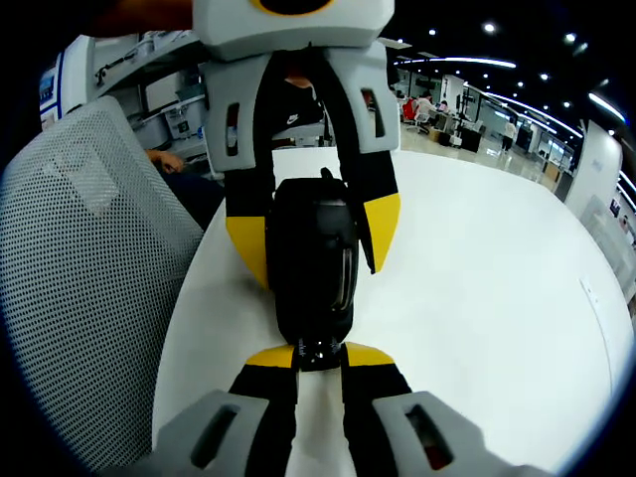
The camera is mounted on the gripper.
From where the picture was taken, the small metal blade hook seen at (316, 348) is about 11 centimeters away.
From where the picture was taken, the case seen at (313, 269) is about 10 centimeters away.
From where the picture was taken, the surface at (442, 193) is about 29 centimeters away.
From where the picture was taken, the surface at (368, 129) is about 9 centimeters away.
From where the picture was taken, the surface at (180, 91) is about 82 centimeters away.
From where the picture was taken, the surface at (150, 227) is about 16 centimeters away.
